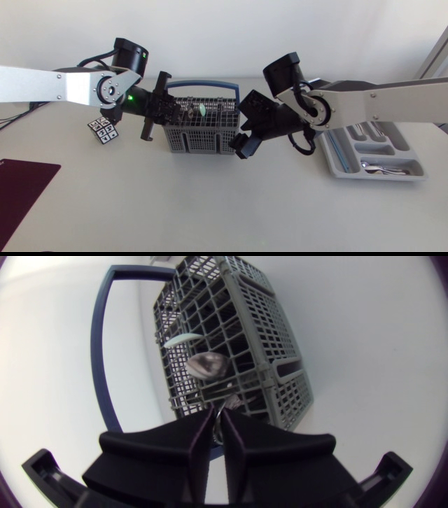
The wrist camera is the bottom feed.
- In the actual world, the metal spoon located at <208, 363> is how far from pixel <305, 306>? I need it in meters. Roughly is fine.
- 0.16 meters
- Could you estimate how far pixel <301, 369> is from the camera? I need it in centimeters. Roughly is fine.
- 18 centimeters
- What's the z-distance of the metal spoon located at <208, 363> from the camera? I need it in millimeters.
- 123 millimeters
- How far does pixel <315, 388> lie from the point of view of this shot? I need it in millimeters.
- 181 millimeters
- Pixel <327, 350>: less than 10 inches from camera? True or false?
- true
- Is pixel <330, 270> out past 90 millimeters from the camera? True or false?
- true
